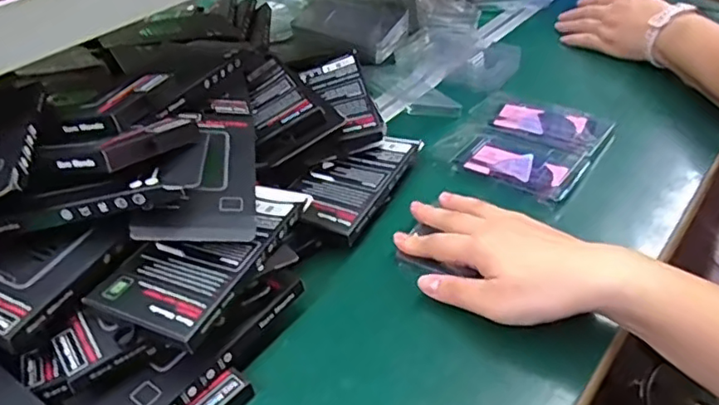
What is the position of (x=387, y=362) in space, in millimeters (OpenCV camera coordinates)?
(18, 103, 381)

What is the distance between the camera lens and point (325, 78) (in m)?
0.58

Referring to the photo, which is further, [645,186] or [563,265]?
[645,186]

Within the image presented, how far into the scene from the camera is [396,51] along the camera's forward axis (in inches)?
27.26

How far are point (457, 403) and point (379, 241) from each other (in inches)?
5.93

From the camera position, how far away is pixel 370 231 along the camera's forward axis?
48.3 centimetres

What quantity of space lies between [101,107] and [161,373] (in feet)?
0.59

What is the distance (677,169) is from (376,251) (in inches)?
11.00

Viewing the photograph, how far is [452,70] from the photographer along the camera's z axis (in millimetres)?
673

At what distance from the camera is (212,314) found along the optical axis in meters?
0.34

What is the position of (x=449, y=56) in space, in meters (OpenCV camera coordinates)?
(0.106, -0.172, 0.693)

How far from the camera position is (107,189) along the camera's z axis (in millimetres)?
354

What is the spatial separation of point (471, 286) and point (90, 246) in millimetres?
243

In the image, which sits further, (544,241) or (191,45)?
(191,45)

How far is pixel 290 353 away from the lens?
1.286 ft

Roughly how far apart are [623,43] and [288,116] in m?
0.41

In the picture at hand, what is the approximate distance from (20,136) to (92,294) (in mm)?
109

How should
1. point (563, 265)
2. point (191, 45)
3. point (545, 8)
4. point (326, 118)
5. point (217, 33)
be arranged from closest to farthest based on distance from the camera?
point (563, 265) < point (326, 118) < point (191, 45) < point (217, 33) < point (545, 8)

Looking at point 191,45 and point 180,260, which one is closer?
point 180,260

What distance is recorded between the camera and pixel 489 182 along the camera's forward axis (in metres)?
0.51

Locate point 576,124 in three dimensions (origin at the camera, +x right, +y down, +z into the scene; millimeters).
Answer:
(211, -76, 574)

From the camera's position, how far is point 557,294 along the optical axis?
1.182ft

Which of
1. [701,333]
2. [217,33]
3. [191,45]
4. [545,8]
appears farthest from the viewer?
[545,8]
